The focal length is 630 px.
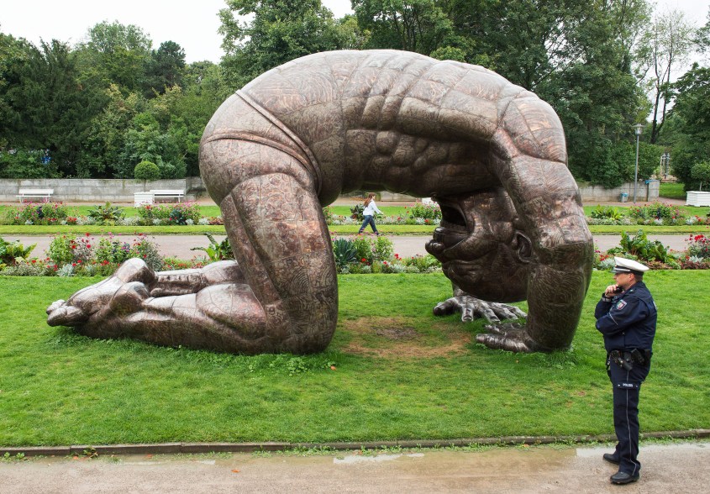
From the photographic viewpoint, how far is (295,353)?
660 cm

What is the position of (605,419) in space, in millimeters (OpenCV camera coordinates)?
(2195, 1514, 5543)

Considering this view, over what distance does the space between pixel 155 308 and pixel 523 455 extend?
13.2 feet

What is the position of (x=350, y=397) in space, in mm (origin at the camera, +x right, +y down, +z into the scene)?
(-39, 1401, 5871)

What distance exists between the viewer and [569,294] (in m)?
6.16

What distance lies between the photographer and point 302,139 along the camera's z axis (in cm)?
637

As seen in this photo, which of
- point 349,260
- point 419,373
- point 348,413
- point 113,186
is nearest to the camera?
point 348,413

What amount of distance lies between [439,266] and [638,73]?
129 feet

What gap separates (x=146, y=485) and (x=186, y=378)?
1.80m

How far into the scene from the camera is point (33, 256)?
1402 cm

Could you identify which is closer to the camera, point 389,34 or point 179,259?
point 179,259

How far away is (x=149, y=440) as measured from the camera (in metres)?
5.03

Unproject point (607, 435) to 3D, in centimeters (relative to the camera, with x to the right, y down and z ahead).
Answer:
(211, 158, 529)

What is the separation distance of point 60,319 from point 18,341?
104cm

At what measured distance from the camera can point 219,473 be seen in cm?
466

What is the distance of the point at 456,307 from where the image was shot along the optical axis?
9180mm

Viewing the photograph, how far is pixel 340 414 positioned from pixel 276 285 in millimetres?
1470

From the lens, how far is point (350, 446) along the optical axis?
16.6 ft

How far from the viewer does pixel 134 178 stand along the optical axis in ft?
106

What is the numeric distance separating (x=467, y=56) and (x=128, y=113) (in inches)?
770

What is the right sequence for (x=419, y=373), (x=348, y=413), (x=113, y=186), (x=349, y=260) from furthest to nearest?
(x=113, y=186), (x=349, y=260), (x=419, y=373), (x=348, y=413)

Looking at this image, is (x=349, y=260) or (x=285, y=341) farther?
(x=349, y=260)

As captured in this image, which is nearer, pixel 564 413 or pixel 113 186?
pixel 564 413
